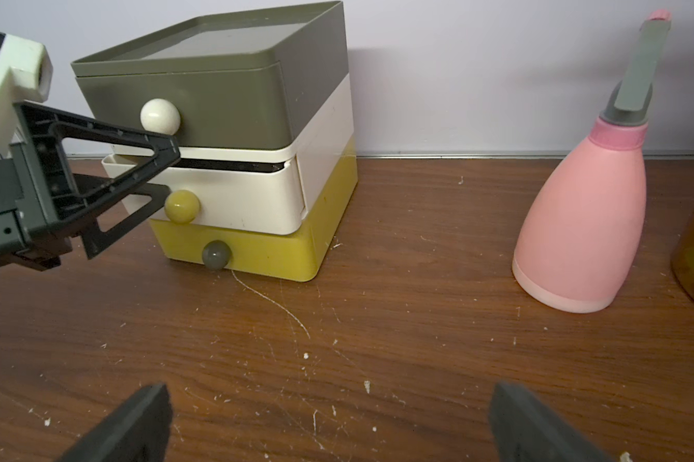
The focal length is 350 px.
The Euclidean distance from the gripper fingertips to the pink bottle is 0.265m.
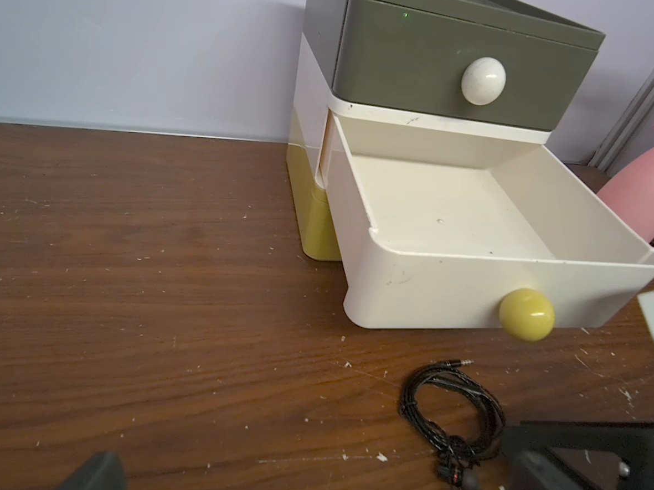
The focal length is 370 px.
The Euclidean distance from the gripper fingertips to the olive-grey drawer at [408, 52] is 0.247m.
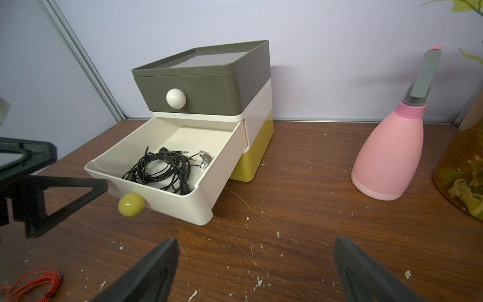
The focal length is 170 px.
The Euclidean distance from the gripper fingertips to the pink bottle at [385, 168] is 0.269m.
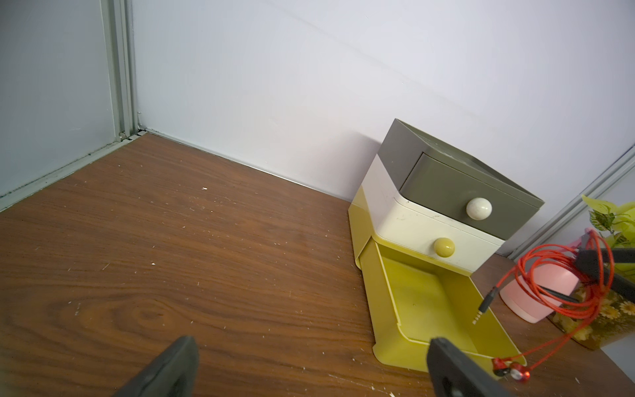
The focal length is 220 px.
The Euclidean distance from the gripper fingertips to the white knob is 0.307m.
